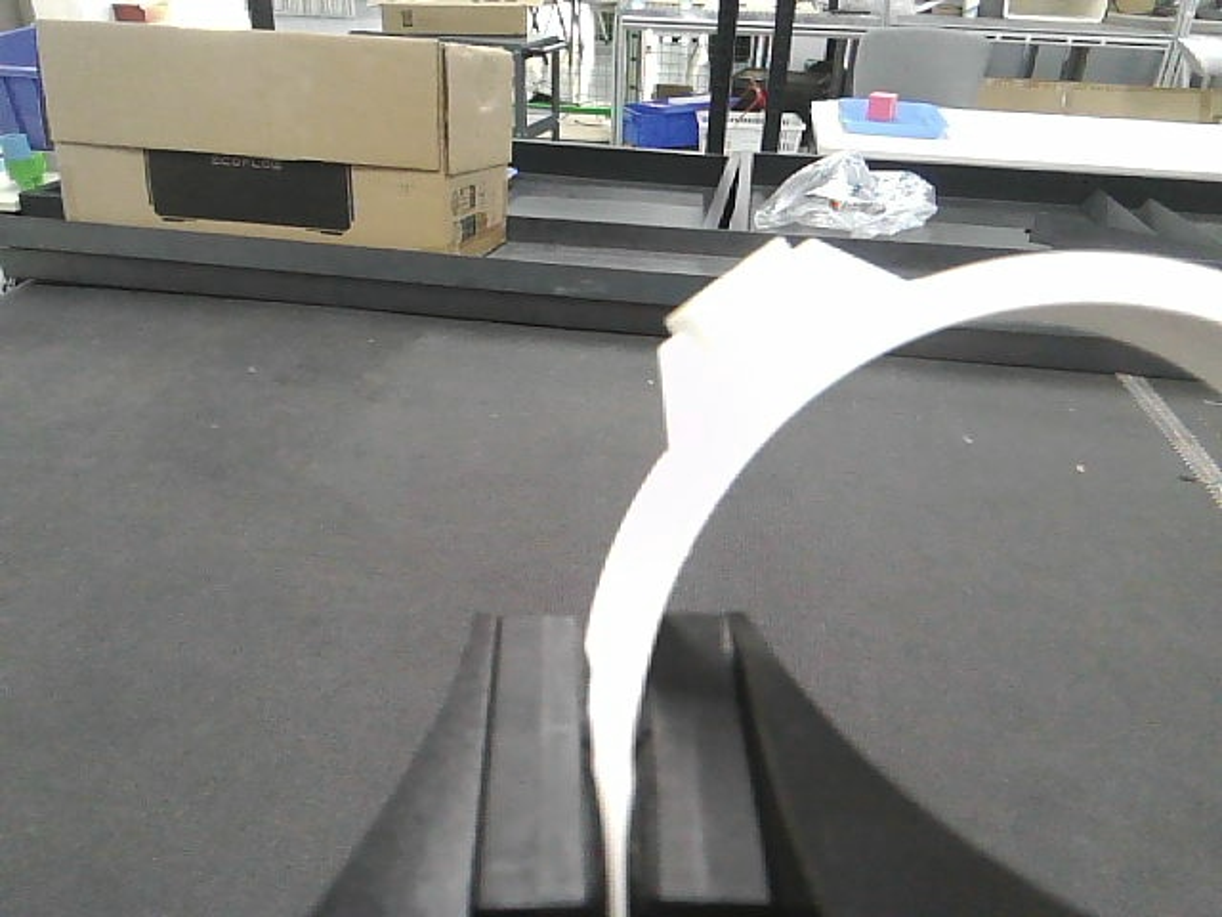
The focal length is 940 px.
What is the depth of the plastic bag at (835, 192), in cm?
164.2
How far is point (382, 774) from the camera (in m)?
0.54
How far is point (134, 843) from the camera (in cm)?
49.4
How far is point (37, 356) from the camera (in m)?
1.01
